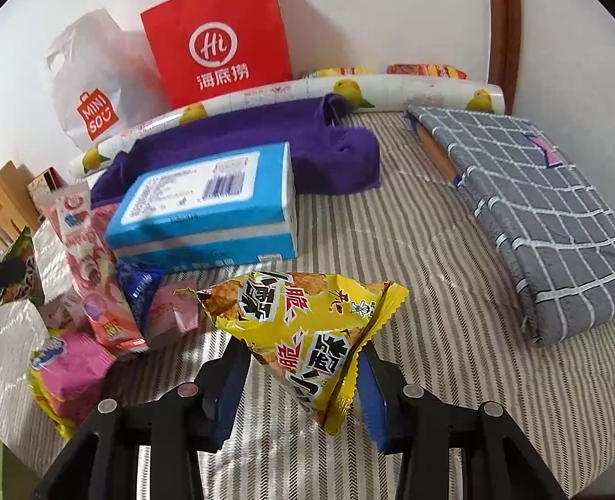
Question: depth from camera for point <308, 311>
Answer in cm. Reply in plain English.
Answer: The distance between the lens and point <308, 311> is 10.1 cm.

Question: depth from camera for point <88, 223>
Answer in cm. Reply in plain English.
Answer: The distance between the lens and point <88, 223> is 13.9 cm.

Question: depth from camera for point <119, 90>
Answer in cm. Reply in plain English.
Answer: The distance between the lens and point <119, 90> is 35.8 cm.

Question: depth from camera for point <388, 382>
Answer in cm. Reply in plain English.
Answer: The distance between the lens and point <388, 382> is 7.8 cm.

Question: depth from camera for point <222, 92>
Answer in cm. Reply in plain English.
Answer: The distance between the lens and point <222, 92> is 42.2 cm.

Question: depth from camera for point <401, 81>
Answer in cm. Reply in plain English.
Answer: The distance between the lens and point <401, 81> is 37.2 cm.

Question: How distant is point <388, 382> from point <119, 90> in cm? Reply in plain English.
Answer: The Euclidean distance from point <119, 90> to point <388, 382> measures 57.2 cm.

